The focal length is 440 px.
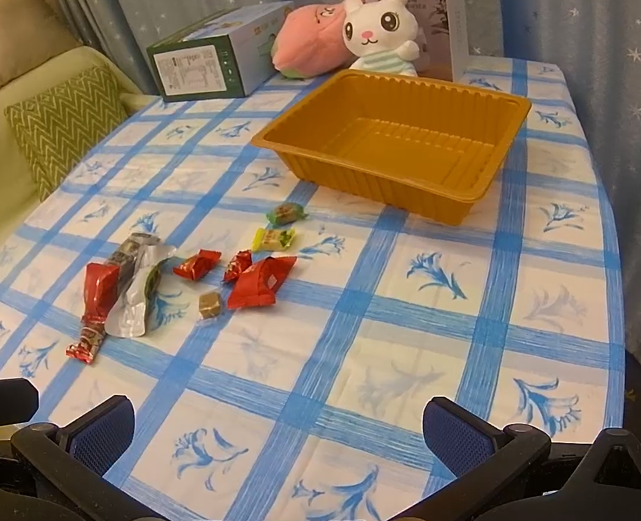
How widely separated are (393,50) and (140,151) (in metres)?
0.440

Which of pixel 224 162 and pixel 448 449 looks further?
pixel 224 162

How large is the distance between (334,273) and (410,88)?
290 millimetres

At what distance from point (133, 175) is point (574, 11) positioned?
0.827m

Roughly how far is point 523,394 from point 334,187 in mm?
310

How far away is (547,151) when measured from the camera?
19.65 inches

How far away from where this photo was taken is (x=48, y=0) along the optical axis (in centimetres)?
136.9

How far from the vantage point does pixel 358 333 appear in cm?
36.2

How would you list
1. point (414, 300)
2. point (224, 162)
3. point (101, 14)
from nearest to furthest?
point (414, 300) < point (224, 162) < point (101, 14)

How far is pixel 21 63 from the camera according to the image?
1242mm

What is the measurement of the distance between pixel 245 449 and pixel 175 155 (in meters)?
0.495

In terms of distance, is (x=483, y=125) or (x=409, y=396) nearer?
(x=409, y=396)

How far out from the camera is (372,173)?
41.9cm

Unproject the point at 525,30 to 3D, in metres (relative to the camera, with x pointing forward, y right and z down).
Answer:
(0.728, 0.412, -0.456)

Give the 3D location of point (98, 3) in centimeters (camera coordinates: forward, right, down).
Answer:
(131.9, -79.6, -98.6)

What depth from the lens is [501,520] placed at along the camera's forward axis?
0.056m

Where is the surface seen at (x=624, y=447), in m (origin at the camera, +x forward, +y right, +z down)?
(0.069, 0.063, 0.036)

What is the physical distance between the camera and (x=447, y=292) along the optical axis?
0.378 meters

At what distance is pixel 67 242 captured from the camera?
548 mm

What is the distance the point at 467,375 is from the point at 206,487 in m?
0.209

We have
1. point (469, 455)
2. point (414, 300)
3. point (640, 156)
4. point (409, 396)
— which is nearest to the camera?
point (469, 455)

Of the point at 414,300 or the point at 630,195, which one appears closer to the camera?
the point at 414,300

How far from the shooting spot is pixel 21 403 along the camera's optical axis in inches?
5.86
